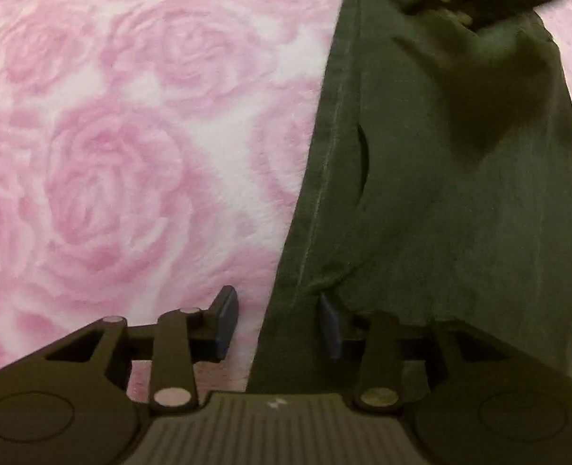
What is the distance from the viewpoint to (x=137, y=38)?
0.196 meters

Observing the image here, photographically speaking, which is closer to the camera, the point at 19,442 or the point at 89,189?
the point at 19,442

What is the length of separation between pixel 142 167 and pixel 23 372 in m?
0.131

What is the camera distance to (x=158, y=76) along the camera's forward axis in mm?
188

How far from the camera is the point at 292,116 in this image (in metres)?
0.190

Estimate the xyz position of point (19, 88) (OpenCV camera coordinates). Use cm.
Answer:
(-18.2, -9.6, 17.3)

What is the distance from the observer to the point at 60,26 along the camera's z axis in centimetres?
19.4

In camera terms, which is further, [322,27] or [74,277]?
[322,27]

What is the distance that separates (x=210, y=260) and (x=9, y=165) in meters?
0.137

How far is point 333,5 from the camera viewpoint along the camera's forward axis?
0.759 feet

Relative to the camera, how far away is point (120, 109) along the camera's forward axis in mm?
177

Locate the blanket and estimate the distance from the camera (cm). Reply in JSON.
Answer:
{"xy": [70, 121], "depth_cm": 17.0}

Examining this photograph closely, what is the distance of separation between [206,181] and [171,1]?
0.161 meters

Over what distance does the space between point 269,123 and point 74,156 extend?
111 mm

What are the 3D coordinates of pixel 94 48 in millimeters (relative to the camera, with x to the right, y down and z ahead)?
(-131, -125, 190)

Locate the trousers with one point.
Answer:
(448, 173)

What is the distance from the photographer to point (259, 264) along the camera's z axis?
0.528ft

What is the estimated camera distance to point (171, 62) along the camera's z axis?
193mm

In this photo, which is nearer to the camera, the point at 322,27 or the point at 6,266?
the point at 6,266
